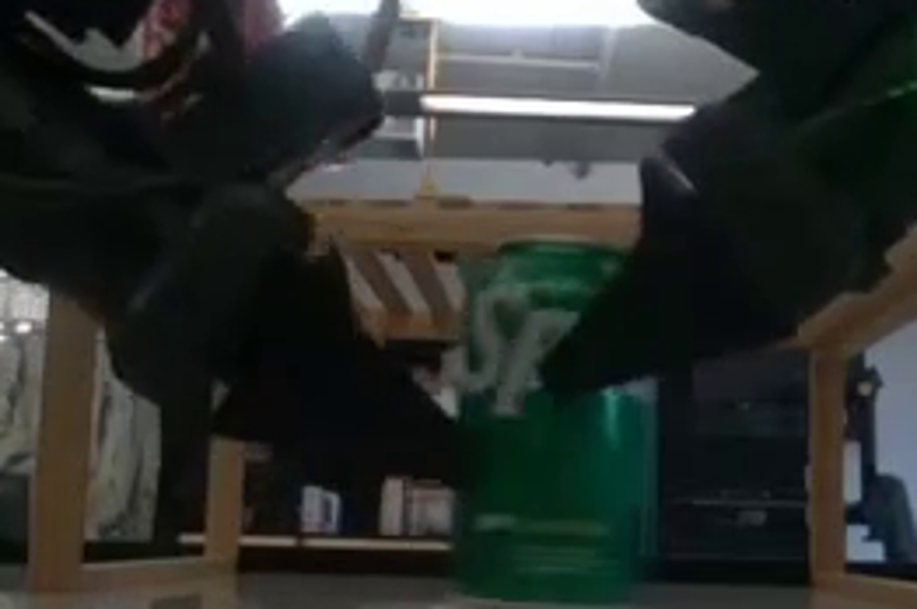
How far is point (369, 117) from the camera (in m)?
0.36
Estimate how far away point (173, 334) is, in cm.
26.0
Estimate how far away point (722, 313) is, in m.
0.30
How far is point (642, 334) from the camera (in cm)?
31.8
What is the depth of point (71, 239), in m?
0.32
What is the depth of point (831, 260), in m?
0.26
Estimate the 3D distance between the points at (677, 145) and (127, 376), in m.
0.14
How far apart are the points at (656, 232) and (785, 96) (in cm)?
5.6
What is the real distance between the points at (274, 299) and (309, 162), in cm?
10.0
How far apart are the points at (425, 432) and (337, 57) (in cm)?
11.2
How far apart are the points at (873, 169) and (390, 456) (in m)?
0.15
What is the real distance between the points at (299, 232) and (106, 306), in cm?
9.6
